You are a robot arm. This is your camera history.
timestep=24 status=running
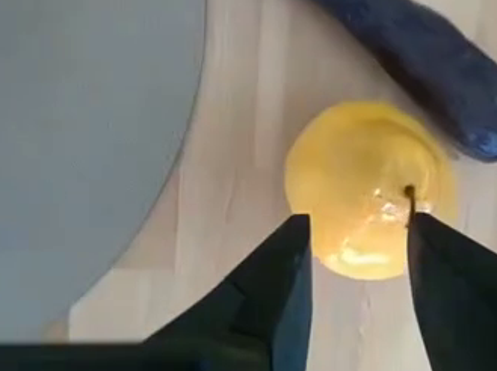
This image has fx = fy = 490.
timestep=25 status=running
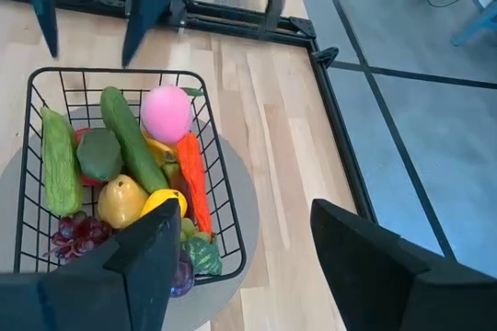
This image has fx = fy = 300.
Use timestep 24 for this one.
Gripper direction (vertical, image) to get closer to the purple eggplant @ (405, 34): up.
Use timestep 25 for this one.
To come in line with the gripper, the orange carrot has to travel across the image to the right.
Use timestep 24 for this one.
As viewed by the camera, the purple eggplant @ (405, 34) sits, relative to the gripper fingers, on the right.
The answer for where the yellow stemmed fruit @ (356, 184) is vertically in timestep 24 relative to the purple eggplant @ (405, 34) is down.
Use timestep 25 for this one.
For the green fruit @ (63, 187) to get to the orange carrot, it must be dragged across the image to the right.
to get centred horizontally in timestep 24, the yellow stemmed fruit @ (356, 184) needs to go left.
